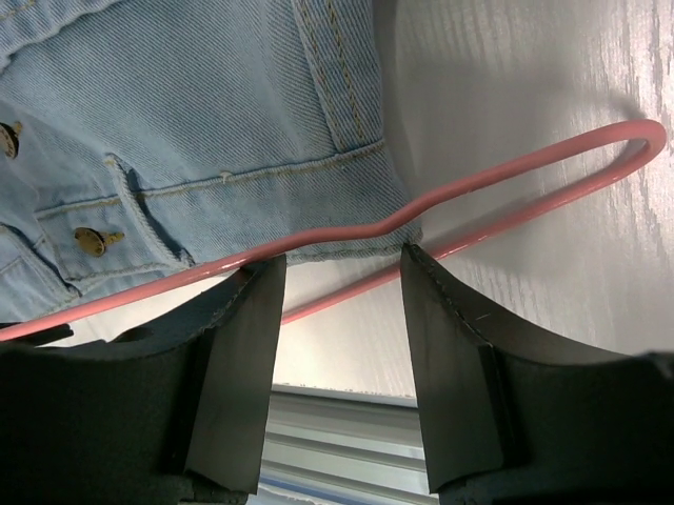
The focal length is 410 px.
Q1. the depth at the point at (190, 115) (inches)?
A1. 6.4 in

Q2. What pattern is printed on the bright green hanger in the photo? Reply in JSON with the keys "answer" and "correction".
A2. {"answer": null, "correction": "The hanger is pink, not bright green, and it has no printed pattern."}

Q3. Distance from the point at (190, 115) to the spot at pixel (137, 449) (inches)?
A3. 5.4 in

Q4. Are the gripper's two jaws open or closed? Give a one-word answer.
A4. Open

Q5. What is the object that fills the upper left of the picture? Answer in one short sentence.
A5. It is a light blue denim garment.

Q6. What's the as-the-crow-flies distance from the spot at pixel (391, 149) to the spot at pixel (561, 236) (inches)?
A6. 2.7 in

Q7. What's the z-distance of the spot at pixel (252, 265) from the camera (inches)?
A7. 5.8 in

